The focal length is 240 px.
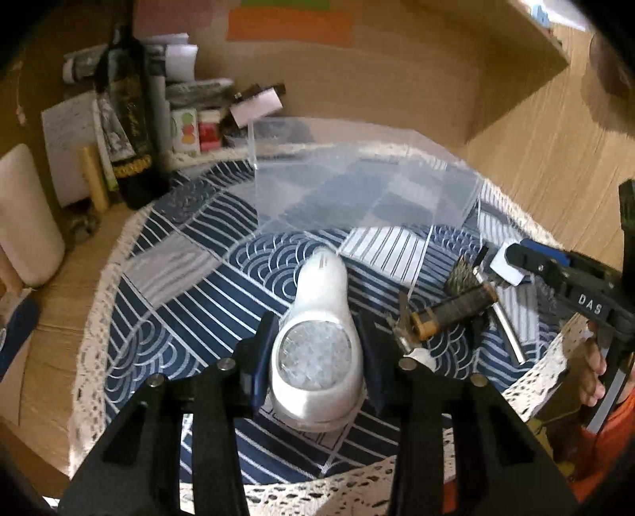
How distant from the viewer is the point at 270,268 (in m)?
0.193

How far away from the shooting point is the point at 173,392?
0.207ft

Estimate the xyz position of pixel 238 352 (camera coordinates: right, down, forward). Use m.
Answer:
(-0.030, 0.037, 0.085)

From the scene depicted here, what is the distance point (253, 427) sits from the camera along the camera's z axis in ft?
0.342

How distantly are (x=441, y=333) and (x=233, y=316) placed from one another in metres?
0.156

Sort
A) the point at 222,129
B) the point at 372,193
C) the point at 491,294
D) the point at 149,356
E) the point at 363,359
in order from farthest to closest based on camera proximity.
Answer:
the point at 222,129 → the point at 372,193 → the point at 491,294 → the point at 149,356 → the point at 363,359

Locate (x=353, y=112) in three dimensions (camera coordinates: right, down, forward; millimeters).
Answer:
(67, -268, 394)

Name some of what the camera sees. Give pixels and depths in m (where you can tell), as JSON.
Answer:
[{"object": "blue patterned cloth", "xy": [191, 246], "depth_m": 0.199}, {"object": "dark bottle", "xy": [131, 119], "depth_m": 0.170}, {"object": "metal rod", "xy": [508, 330], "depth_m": 0.153}, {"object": "white lint shaver", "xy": [318, 318], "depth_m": 0.102}, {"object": "wire brush", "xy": [460, 274]}]

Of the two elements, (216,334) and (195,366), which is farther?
(216,334)

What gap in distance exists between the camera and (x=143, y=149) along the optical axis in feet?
0.668

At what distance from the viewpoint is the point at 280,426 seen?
0.108 m

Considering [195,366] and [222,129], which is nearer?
[195,366]

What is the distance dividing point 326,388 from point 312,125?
314mm

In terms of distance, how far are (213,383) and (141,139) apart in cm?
26.9

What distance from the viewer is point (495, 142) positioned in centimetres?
36.5

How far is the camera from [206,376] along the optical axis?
0.067 m

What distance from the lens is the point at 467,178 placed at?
21.9cm

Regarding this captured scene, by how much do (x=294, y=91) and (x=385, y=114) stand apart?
0.179 m
